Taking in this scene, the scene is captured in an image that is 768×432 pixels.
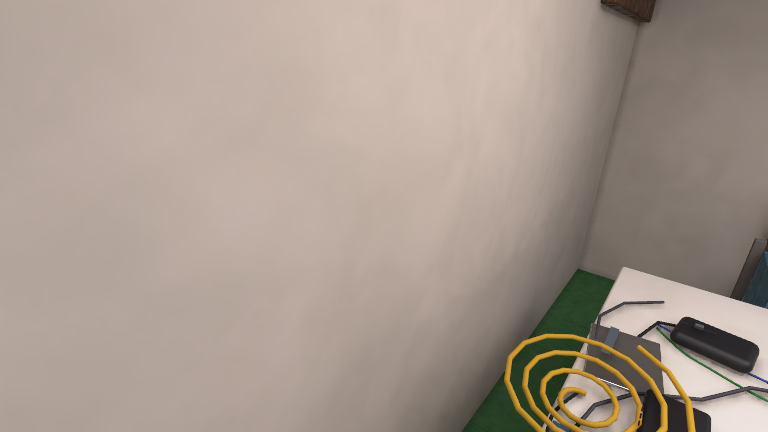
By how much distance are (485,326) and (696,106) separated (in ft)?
7.40

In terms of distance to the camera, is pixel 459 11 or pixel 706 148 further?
pixel 706 148

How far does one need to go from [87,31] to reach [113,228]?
0.731 ft

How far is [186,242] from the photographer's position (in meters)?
0.57

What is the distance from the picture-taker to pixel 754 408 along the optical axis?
1222 mm

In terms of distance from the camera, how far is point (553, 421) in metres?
1.14

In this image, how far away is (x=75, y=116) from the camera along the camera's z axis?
0.44 meters

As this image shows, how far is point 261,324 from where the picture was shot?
0.73 meters

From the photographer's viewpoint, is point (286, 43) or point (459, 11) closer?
point (286, 43)

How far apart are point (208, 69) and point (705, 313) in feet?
6.68

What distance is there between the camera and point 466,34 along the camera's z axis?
1.03 m

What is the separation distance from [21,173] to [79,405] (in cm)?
30.7

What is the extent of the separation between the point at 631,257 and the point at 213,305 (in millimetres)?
3446

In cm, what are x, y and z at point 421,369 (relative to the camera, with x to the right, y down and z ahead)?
(12.8, 52.4, 137.0)

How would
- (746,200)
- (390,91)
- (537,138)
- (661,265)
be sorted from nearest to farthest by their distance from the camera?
(390,91), (537,138), (746,200), (661,265)

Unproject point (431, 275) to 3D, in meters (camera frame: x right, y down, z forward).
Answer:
(0.147, 0.184, 1.239)

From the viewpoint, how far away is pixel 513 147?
1507 mm

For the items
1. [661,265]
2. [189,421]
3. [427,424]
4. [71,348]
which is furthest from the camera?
[661,265]

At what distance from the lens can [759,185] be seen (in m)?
2.63

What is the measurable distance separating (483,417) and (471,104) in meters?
1.64

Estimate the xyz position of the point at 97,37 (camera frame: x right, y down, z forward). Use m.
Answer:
(-0.309, -0.192, 0.433)

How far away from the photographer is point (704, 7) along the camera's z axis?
8.393 feet

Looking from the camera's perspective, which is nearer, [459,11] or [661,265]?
[459,11]
